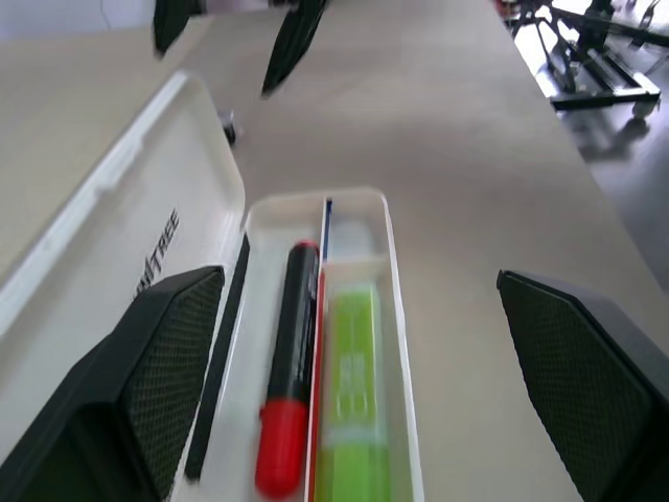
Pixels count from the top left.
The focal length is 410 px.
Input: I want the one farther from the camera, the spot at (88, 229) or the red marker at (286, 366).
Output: the red marker at (286, 366)
